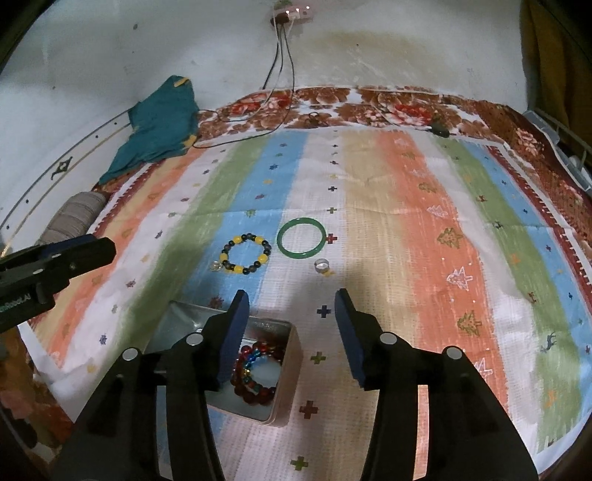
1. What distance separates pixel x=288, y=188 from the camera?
Around 43 centimetres.
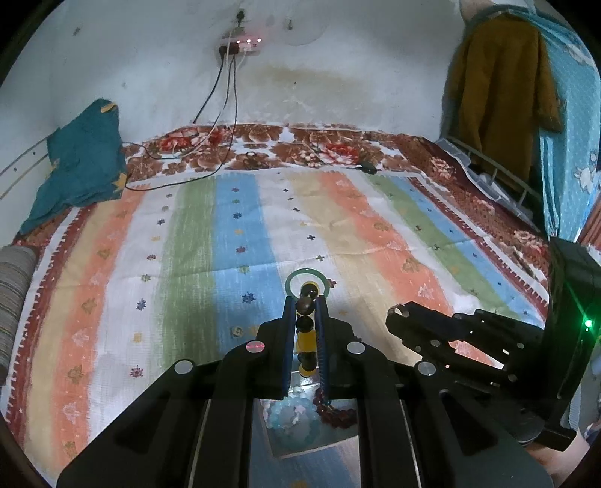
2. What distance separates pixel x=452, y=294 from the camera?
Around 41 centimetres.
